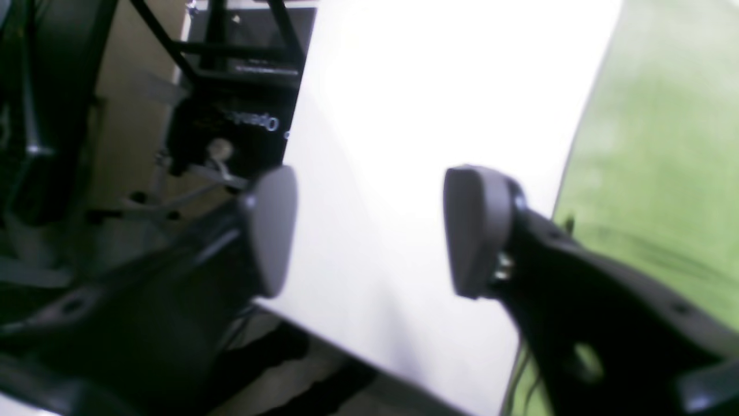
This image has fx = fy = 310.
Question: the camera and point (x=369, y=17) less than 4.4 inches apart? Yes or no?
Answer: no

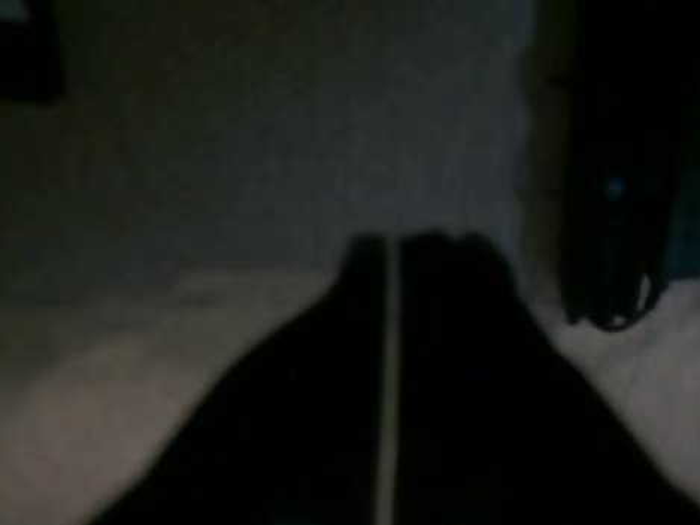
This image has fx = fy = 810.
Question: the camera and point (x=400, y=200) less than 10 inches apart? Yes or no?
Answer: no

